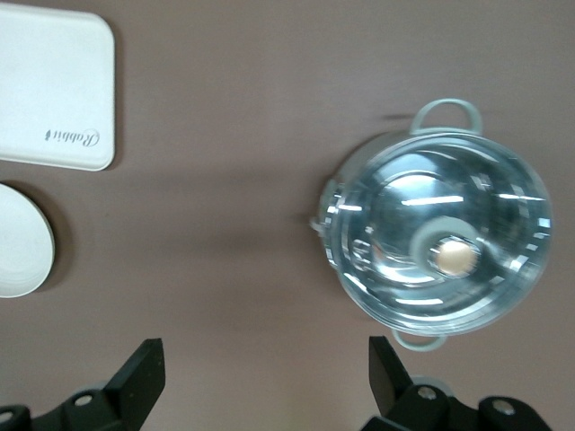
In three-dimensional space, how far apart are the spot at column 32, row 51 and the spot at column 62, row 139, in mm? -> around 128 mm
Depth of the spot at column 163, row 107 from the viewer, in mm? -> around 512 mm
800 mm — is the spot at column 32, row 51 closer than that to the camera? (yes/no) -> yes
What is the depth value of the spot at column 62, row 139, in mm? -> around 532 mm
